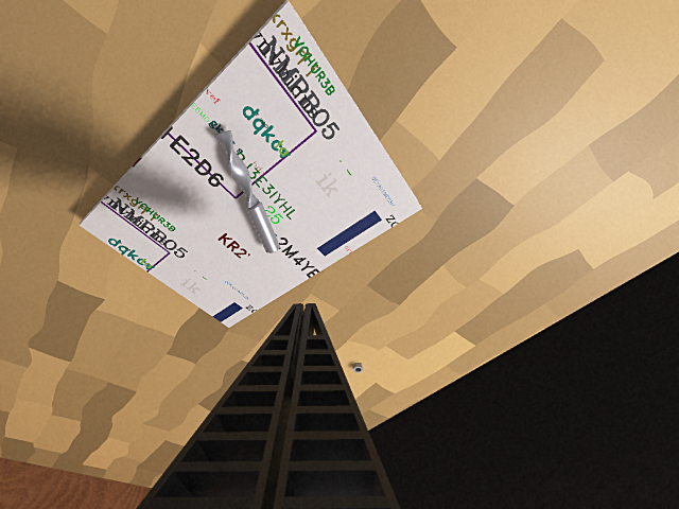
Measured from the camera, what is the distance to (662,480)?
0.318 metres

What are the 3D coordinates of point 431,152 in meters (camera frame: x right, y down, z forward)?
(0.055, -0.062, 0.174)

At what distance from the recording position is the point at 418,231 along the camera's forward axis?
206 mm

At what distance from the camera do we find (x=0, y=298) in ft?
0.779

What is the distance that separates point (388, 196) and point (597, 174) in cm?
13.5

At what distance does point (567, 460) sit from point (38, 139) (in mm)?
629

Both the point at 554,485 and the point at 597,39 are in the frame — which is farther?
the point at 554,485

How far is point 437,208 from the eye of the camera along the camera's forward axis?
19.6 cm

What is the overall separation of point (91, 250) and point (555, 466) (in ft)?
1.927

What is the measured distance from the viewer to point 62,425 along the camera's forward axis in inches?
14.19

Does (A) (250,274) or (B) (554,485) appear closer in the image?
(A) (250,274)

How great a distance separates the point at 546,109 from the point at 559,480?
476 mm

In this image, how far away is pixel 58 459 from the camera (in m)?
0.417

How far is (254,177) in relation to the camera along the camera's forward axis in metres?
0.168

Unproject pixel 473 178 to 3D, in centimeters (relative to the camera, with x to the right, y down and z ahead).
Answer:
(8.5, -4.8, 18.4)

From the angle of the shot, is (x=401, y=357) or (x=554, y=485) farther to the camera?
(x=554, y=485)

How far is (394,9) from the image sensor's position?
13.6cm
